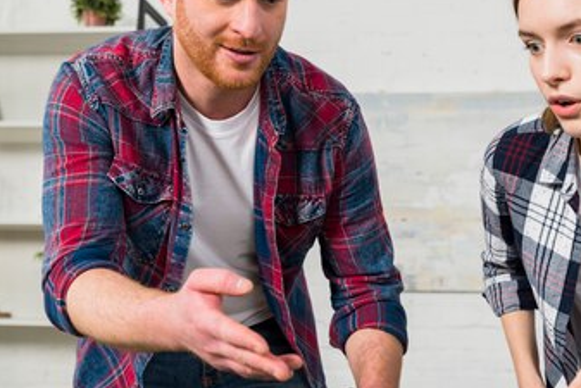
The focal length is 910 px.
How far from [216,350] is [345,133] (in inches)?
30.0

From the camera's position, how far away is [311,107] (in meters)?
1.74

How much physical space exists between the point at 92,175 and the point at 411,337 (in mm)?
2160

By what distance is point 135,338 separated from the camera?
1.24m

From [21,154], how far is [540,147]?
2.68 m

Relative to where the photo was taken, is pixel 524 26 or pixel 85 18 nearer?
pixel 524 26

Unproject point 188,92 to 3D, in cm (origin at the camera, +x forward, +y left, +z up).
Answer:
(169, 18, 19)

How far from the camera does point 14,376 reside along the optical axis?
145 inches

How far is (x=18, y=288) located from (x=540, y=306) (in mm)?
2614

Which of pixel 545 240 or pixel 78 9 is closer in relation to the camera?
pixel 545 240

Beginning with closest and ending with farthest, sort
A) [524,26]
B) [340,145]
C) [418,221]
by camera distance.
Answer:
1. [524,26]
2. [340,145]
3. [418,221]

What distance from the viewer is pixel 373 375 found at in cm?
163

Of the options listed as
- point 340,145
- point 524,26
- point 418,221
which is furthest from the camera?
point 418,221

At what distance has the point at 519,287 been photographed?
1.70 meters

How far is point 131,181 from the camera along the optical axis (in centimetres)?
161

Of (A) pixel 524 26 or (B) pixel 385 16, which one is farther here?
(B) pixel 385 16

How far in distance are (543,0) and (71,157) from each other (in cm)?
82

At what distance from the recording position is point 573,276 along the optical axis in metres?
1.52

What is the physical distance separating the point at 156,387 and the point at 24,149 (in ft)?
7.77

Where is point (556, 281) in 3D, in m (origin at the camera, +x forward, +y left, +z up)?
(1.53, -0.45, -0.15)

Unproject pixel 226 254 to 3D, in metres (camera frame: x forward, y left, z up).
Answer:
(1.73, 0.12, -0.11)

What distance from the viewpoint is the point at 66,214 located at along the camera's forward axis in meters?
1.52

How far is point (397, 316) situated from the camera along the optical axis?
178 centimetres
